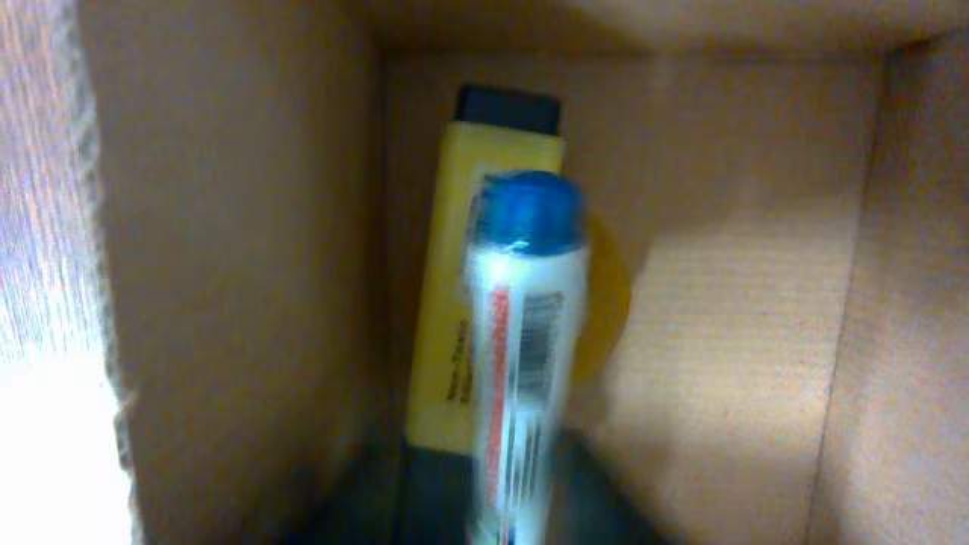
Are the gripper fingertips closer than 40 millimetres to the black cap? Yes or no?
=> no
